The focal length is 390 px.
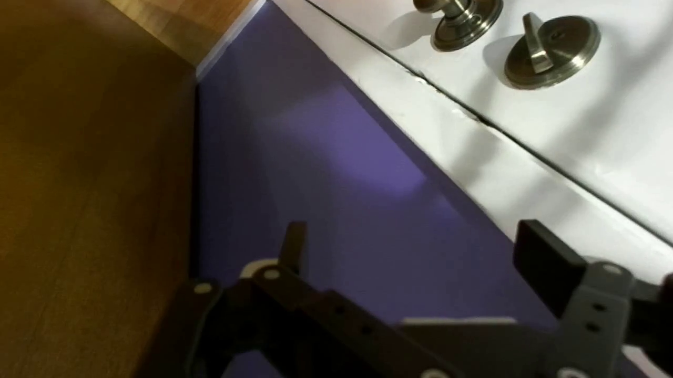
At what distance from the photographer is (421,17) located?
426 millimetres

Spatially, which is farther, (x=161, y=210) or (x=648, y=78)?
(x=161, y=210)

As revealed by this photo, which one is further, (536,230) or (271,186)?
(271,186)

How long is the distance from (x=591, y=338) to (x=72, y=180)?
1.629 feet

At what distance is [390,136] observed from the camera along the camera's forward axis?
34.2cm

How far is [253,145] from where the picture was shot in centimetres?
55.9

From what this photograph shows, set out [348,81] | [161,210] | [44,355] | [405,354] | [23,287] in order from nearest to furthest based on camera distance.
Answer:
[405,354], [44,355], [23,287], [348,81], [161,210]

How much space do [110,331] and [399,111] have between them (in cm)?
32.0

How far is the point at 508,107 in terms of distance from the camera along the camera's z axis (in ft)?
0.91

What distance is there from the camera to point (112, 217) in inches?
17.17

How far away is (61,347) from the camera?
299 mm

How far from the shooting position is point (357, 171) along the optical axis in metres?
0.35

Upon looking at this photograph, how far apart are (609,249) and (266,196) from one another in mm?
346

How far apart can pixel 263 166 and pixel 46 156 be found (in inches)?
9.32

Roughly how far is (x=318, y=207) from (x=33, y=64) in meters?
0.47

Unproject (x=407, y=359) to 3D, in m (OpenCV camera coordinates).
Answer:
(0.013, 0.032, 0.074)

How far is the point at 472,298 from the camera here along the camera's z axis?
220 millimetres

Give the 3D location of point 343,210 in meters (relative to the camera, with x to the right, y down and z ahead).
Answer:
(0.004, 0.017, 0.339)

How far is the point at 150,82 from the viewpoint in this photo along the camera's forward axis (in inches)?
31.05

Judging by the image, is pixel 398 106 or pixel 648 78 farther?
pixel 398 106

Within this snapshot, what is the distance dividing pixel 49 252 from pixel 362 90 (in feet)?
1.10

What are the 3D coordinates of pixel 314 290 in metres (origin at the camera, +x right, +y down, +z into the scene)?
(-0.007, 0.027, 0.104)

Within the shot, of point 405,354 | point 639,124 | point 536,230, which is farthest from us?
point 639,124
